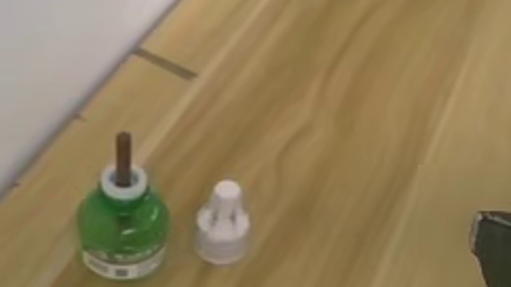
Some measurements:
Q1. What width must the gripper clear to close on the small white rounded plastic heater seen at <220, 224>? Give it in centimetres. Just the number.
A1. 2.5

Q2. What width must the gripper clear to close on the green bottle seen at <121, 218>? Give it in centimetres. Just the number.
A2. 3.9

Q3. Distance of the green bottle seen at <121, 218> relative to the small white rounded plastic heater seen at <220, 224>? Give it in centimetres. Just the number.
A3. 4.9

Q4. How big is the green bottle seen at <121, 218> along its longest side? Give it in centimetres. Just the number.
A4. 6.8

